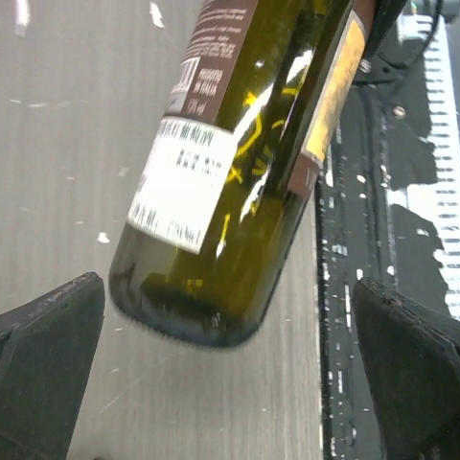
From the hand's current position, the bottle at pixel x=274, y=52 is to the right.
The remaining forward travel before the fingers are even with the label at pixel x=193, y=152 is 4.0 centimeters.
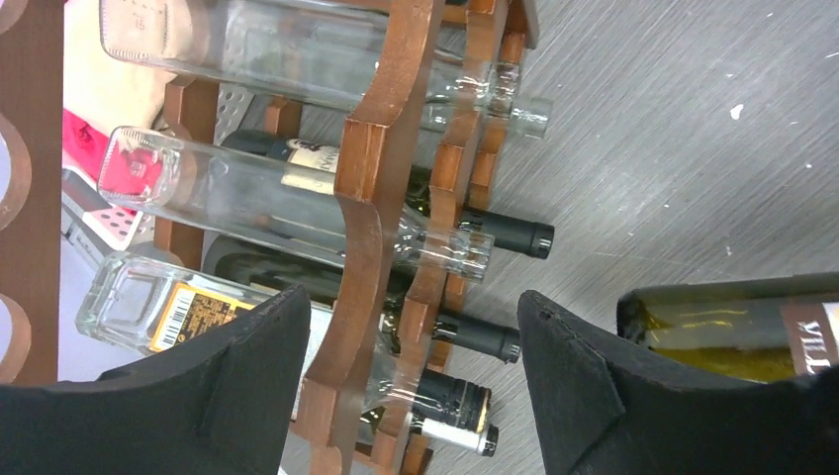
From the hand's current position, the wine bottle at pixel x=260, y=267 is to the left.
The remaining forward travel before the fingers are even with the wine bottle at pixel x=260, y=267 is 14.5 centimeters.
